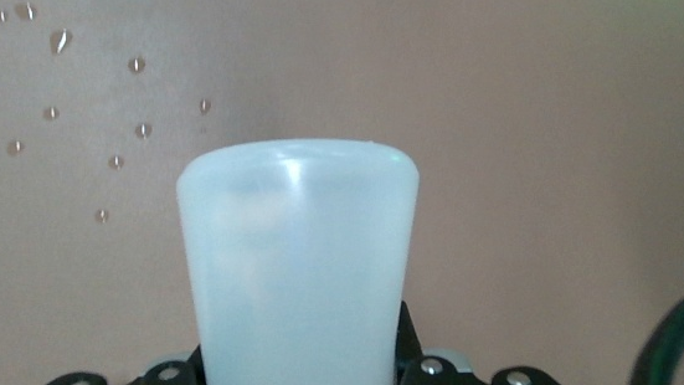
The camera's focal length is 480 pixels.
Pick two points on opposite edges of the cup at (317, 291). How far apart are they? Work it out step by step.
Real span ≈ 5.5 cm
Edge pixels: (193, 291), (401, 291)
Span in the image = 401 - 193 = 208 px
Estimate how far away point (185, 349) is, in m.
0.300
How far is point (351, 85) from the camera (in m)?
0.357
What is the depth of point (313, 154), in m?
0.119
